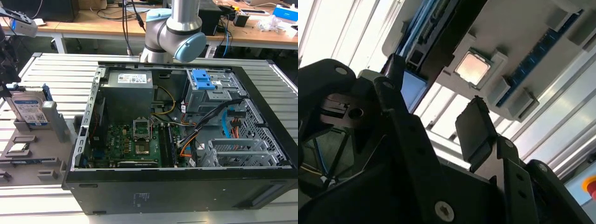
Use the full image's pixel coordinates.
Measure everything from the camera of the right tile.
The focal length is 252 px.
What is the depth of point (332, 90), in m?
0.09
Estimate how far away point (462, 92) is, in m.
0.33
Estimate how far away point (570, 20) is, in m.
0.25
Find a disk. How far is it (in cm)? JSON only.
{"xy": [462, 8], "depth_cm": 13.5}
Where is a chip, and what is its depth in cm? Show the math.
Position in the image: (473, 69)
Edges: (464, 79), (480, 57)
Size in pixels = sqrt((480 - 464)^2 + (79 - 57)^2) = 27 px
Real size: about 3.2 cm
Distance = focal length * real size / size in pixels = 252 * 3.2 / 27 = 29.9 cm
